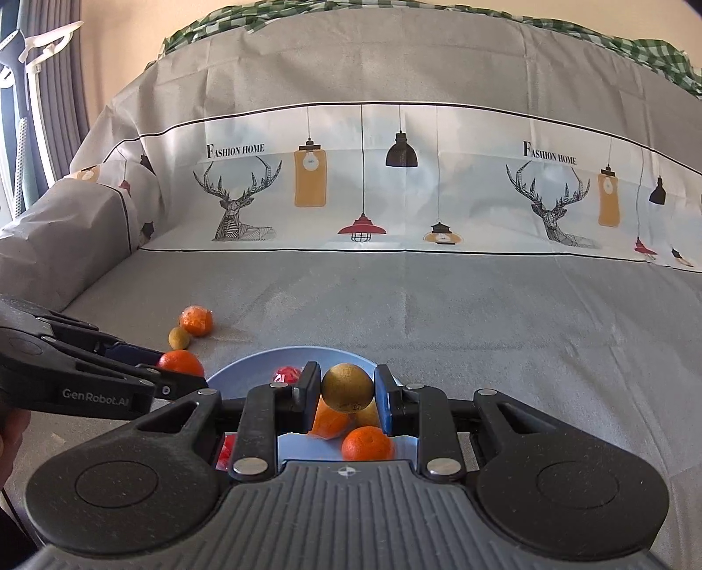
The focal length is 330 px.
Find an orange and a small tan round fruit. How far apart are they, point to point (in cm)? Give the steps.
Orange: at (367, 444), depth ≈ 21.4 cm
Small tan round fruit: at (347, 386), depth ≈ 13.2 cm
Gap across the image ≈ 6.9 cm
Depth gap = 21.4 − 13.2 = 8.2 cm
Straight-line distance = √(gap across the image² + depth gap²) = √(6.9² + 8.2²) = 10.7 cm
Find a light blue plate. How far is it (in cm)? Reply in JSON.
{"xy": [257, 368], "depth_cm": 29.6}
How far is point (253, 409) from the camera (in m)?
0.082
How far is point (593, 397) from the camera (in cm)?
25.1
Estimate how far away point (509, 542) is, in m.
0.035
